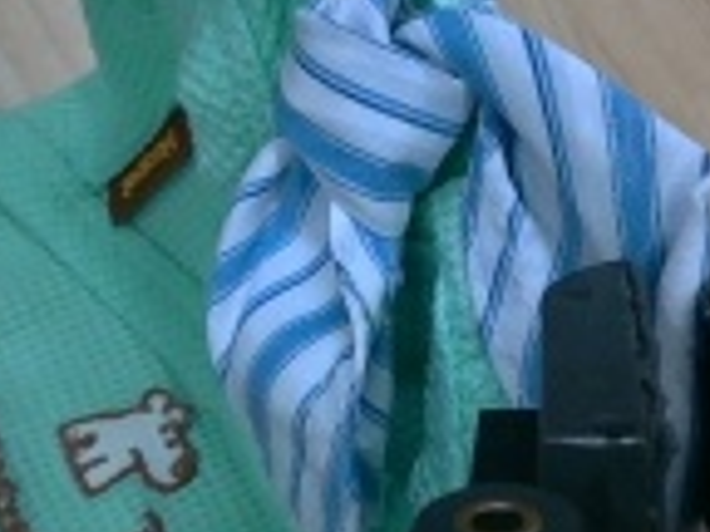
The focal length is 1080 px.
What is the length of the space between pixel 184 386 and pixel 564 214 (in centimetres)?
14.2

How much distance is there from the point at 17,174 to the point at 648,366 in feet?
0.625

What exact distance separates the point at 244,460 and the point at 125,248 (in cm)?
5.3

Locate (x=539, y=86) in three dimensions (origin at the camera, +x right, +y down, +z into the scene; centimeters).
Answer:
(1.6, -1.6, 9.2)

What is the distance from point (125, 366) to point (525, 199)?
14.2 centimetres

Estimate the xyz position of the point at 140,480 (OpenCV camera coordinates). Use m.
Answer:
(-0.039, 0.040, 0.213)

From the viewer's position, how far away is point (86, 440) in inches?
8.54

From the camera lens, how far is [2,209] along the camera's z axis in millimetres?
241

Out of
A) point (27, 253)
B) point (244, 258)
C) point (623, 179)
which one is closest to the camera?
point (623, 179)

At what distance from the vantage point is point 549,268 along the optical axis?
0.095 metres

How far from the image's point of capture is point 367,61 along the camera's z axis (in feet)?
0.338

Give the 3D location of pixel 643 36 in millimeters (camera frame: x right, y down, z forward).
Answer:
(74, -59, 269)

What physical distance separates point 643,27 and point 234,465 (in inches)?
5.94

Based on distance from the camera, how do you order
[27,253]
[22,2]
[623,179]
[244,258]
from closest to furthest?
[623,179]
[244,258]
[27,253]
[22,2]

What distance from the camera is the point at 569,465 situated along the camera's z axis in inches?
2.74

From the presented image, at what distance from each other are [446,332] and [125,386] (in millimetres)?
133

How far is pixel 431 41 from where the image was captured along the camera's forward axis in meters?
0.104

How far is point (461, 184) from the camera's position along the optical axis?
102 millimetres

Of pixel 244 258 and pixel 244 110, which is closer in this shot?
pixel 244 258

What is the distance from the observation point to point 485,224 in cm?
9.8

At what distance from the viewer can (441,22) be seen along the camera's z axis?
0.106 metres

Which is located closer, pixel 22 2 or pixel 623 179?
pixel 623 179
